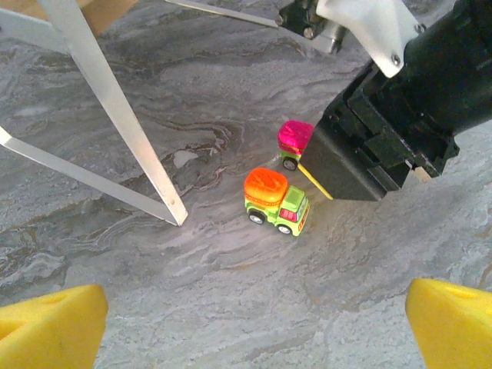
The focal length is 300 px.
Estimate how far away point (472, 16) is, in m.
0.127
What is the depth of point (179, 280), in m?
0.214
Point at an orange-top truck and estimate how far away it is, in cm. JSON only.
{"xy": [277, 203], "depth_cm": 21.2}
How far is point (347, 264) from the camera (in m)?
0.216
